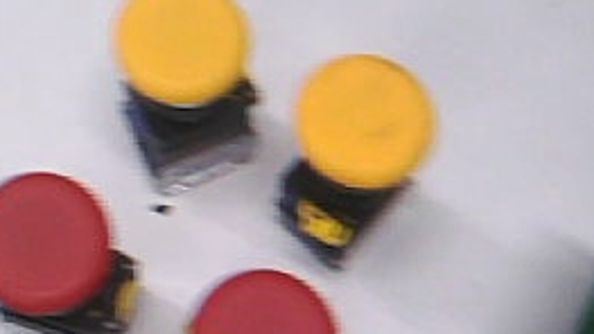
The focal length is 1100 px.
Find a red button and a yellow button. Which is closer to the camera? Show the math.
Red button: pixel (263, 330), depth ~ 27.4 cm
Yellow button: pixel (184, 39), depth ~ 30.2 cm
Compare the depths: 27.4 < 30.2
Closer to the camera: red button
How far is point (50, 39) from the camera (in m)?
0.387
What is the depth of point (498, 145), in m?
0.370
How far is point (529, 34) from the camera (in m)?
0.385
